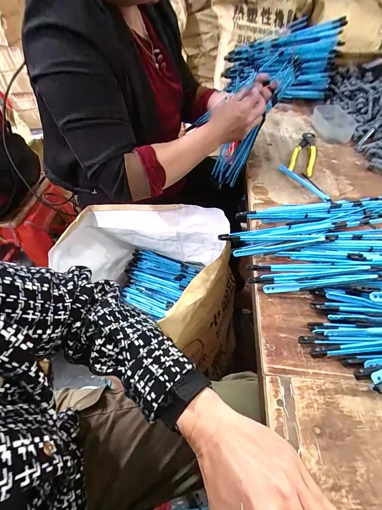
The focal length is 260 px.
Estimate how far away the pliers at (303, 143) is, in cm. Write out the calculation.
Edges: (303, 133), (293, 171)
Physical span across the view ~ 8.9 cm
Span in pixels = sqrt((303 - 293)**2 + (171 - 133)**2) = 39 px
Distance from the camera = focal length * physical span / span in pixels = 260 * 8.9 / 39 = 59.3 cm
